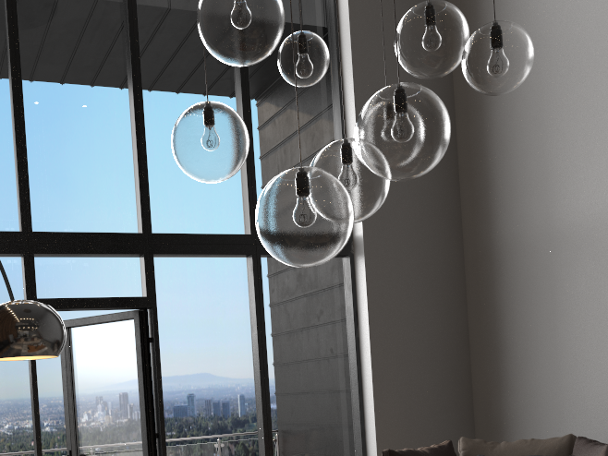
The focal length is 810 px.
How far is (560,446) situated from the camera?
5256mm

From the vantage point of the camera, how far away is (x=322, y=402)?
643 cm

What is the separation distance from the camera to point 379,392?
636 cm

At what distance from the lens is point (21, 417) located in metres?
5.39

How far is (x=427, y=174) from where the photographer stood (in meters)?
6.96

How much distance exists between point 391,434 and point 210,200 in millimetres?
2322

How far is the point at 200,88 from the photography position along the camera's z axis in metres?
6.52

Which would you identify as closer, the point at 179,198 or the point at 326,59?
the point at 326,59

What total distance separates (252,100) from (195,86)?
18.7 inches

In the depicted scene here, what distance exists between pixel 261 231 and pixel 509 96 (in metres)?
5.03

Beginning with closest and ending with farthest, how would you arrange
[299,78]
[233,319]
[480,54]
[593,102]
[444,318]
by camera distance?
[480,54] < [299,78] < [593,102] < [233,319] < [444,318]

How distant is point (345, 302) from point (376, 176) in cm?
443

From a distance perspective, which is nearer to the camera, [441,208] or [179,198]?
[179,198]

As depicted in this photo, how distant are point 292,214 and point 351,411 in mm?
4891

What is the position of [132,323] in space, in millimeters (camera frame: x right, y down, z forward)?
(-1275, 696, 5959)

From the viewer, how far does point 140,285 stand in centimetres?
597

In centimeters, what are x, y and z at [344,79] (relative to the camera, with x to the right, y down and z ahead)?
(31, -116, 695)

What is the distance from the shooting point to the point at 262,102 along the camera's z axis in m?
6.73

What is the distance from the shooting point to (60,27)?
613 centimetres

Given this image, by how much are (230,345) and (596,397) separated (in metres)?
2.65

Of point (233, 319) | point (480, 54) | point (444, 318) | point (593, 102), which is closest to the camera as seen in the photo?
point (480, 54)

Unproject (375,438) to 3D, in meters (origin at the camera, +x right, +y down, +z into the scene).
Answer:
(0.58, 1.64, 6.27)

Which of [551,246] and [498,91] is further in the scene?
[551,246]
